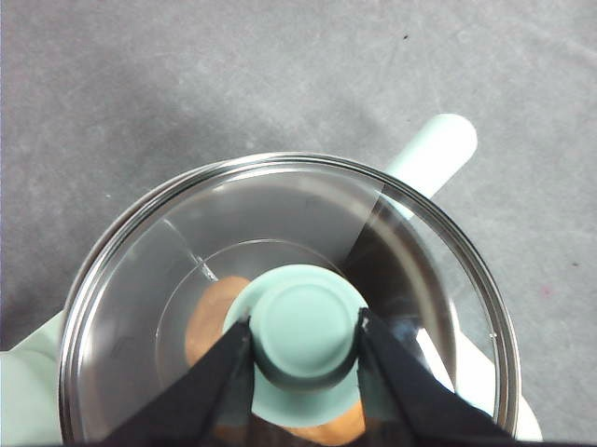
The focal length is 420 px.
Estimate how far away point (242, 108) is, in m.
0.36
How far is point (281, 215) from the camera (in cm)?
17.9
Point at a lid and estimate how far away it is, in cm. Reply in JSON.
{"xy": [227, 223], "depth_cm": 17.3}
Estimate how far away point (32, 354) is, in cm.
22.0
